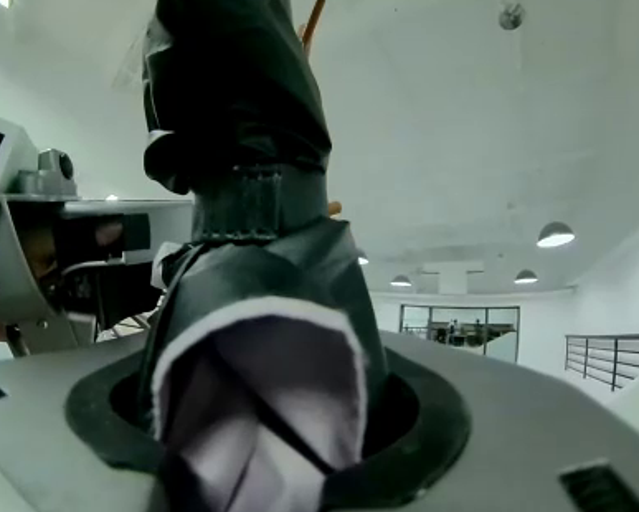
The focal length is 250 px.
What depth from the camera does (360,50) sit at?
6.359 feet

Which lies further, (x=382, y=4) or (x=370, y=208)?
(x=370, y=208)

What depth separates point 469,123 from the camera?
8.371 feet

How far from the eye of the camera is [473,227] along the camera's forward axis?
4.72 metres

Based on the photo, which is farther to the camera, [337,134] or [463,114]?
[337,134]

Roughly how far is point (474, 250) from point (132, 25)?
7153 millimetres

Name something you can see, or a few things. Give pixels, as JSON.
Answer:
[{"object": "black folded fabric umbrella", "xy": [231, 88]}]

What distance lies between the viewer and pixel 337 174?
390.6 cm

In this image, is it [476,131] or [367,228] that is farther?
[367,228]

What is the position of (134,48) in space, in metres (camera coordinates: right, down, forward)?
(-1.945, -2.192, 1.613)

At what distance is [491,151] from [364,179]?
74.58 inches

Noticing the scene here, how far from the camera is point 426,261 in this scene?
6327 millimetres

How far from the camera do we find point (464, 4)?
1.34 metres

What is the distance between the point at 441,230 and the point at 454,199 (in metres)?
1.22

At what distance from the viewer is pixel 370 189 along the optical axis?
4.18m

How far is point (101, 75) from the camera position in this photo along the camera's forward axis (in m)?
1.79

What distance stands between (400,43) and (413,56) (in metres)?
0.20

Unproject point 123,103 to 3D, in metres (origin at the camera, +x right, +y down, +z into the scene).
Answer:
(-2.612, -1.978, 2.269)
